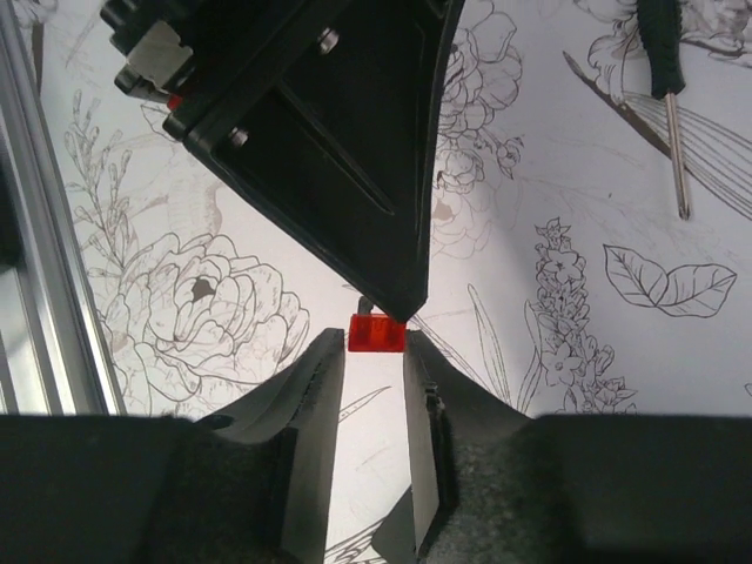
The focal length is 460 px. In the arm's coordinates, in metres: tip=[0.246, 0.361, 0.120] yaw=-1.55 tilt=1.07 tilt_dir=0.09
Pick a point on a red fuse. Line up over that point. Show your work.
Red fuse: pixel (374, 331)
Where the gripper would land: (362, 340)
Error right in the image ≈ 0.004 m
Error up in the image ≈ 0.002 m
Image right, in the arm's axes = (cos(yaw), sin(yaw)) = (cos(-1.55), sin(-1.55)) = (0.021, -1.000)
Image up, in the arm's axes = (-sin(yaw), cos(yaw)) = (1.000, 0.021)
Move = error right * image right + error up * image up = 0.004 * (0.021, -1.000) + 0.002 * (1.000, 0.021) = (0.002, -0.004) m
New position = tip + move = (0.246, 0.361) + (0.002, -0.004) = (0.248, 0.357) m
Distance to move = sqrt(0.002^2 + (-0.004)^2) = 0.004 m
Already lined up (within 0.02 m)? 0.004 < 0.02, so yes
